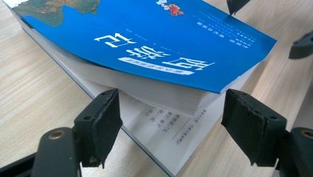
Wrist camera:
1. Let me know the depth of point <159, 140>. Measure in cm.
14.3 centimeters
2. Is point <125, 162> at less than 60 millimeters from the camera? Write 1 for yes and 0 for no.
0
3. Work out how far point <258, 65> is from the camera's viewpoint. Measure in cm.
19.1 centimeters
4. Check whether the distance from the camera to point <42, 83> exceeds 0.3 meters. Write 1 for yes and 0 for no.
0
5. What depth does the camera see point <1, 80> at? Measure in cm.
16.3 centimeters
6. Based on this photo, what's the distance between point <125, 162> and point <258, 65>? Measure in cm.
18.2 centimeters
